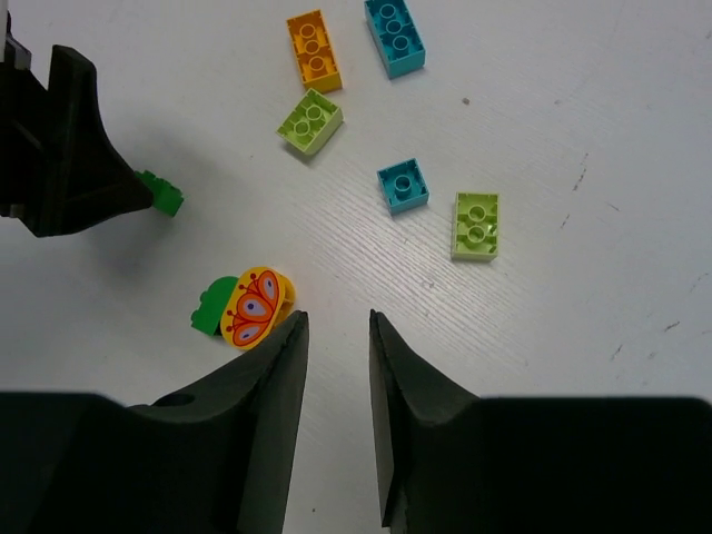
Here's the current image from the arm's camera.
Moving the square lime brick at x=309, y=121 over to the oblong lime brick at x=475, y=226 requires a horizontal shift in the frame to the right.
From the long cyan brick at x=395, y=37, the spot where the oblong lime brick at x=475, y=226 is lies, in the camera's frame, 5.6 cm right, 16.2 cm down and 3.5 cm back.
The translation of the oblong lime brick at x=475, y=226 that puts it where the small cyan brick at x=401, y=185 is, in camera coordinates, is 5.3 cm left, 3.5 cm up and 2.2 cm forward.
